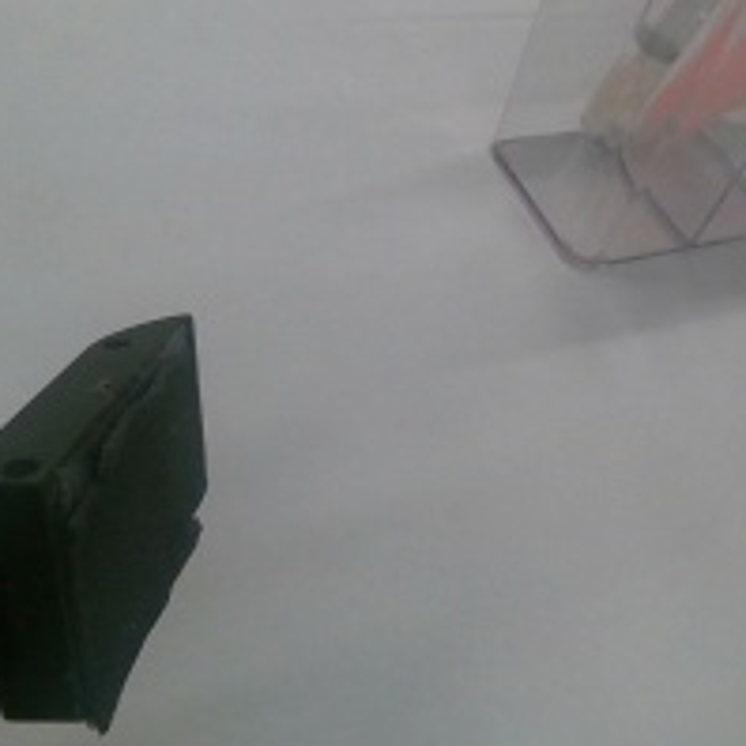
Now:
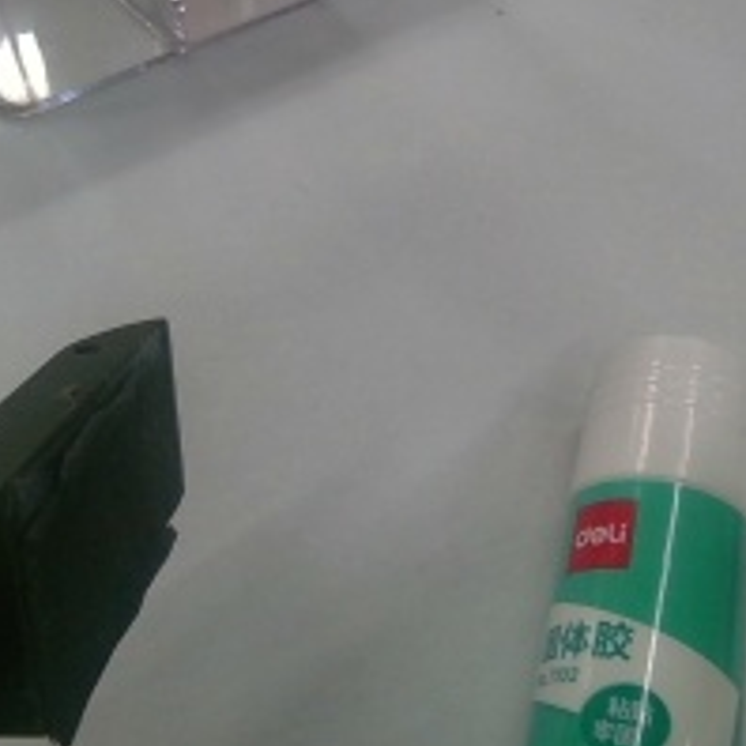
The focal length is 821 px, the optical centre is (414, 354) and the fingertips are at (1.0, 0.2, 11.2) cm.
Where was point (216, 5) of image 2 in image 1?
[710, 220]
